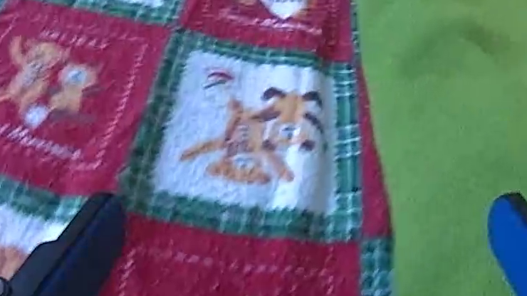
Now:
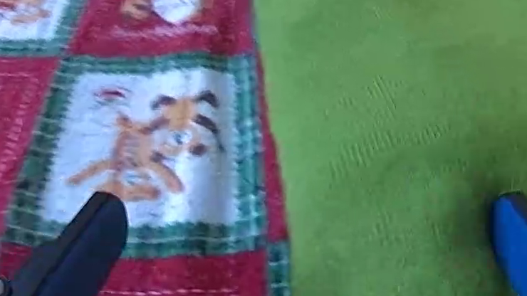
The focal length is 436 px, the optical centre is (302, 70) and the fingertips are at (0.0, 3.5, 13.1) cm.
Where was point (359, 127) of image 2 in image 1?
[446, 153]
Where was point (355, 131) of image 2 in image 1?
[441, 156]
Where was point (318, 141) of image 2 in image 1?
[411, 158]
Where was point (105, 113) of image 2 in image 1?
[217, 94]
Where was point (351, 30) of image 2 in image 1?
[441, 61]
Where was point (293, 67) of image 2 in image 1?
[393, 86]
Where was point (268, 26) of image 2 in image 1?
[373, 42]
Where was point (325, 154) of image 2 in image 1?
[417, 171]
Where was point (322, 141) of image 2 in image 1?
[414, 160]
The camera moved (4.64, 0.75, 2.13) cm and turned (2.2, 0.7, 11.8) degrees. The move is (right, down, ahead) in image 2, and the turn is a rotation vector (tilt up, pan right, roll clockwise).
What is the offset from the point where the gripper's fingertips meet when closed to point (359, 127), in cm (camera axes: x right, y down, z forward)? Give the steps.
Same point in image 1: (446, 153)
Lens distortion: too large to triangulate
Depth ≈ 13.1 cm
Right of the camera = (x − centre x) × depth ÷ focal length = (359 − 302) × 13.1 ÷ 436 = 1.7 cm
Down from the camera = (y − centre y) × depth ÷ focal length = (127 − 70) × 13.1 ÷ 436 = 1.7 cm
Offset = (right, down, depth) − fingertips = (1.7, 1.7, 13.1) − (0.0, 3.5, 13.1) = (1.7, -1.8, 0.0) cm
Is that point where the fingertips would close? maybe
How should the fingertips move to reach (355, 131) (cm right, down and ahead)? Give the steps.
Same point in image 1: (441, 156)
Lens distortion: too large to triangulate
Depth ≈ 13.1 cm
Right of the camera = (x − centre x) × depth ÷ focal length = (355 − 302) × 13.1 ÷ 436 = 1.6 cm
Down from the camera = (y − centre y) × depth ÷ focal length = (131 − 70) × 13.1 ÷ 436 = 1.8 cm
Offset = (right, down, depth) − fingertips = (1.6, 1.8, 13.1) − (0.0, 3.5, 13.1) = (1.6, -1.7, 0.0) cm
Is that point where the fingertips would close? maybe
